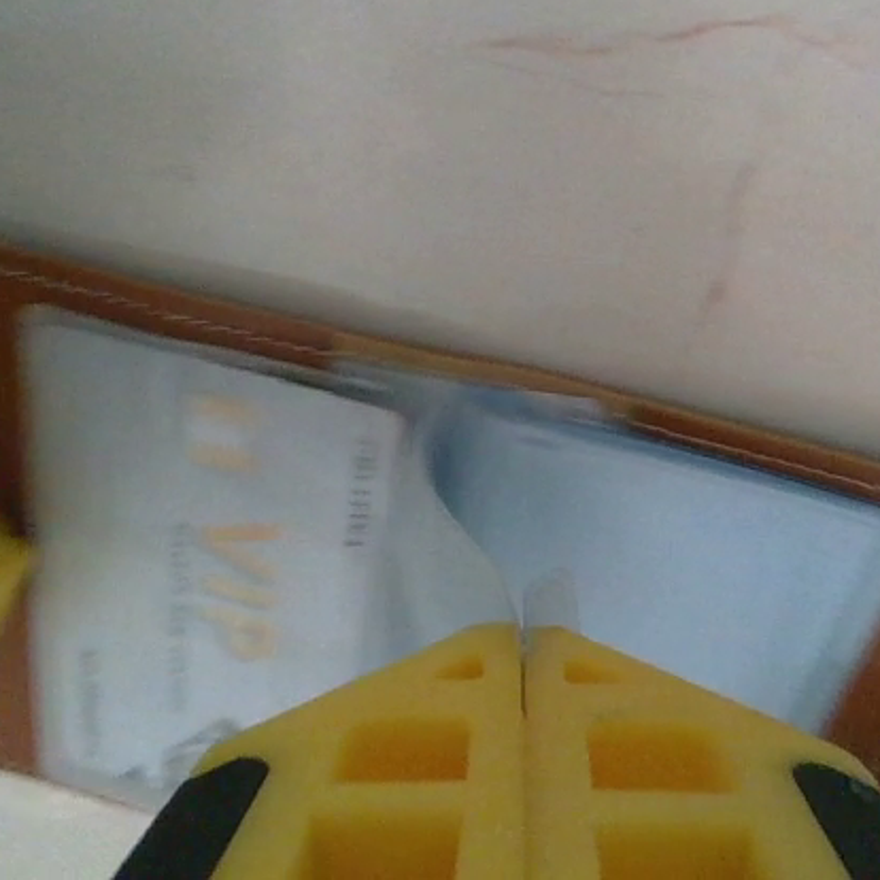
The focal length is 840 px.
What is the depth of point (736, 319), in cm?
11.9
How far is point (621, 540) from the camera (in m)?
0.13
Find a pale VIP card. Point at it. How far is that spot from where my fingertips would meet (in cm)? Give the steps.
Where the fingertips would meet: at (528, 668), depth ≈ 9.4 cm
Pale VIP card: at (211, 496), depth ≈ 12.7 cm
Forward = object depth - fingertip depth = 12.7 - 9.4 = 3.3 cm
Right of the fingertips ≈ -4.8 cm
Down from the fingertips ≈ -1.4 cm
Total distance = √(forward² + right² + down²) = √(3.3² + (-4.8)² + (-1.4)²) = 6.0 cm
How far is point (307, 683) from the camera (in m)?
0.14
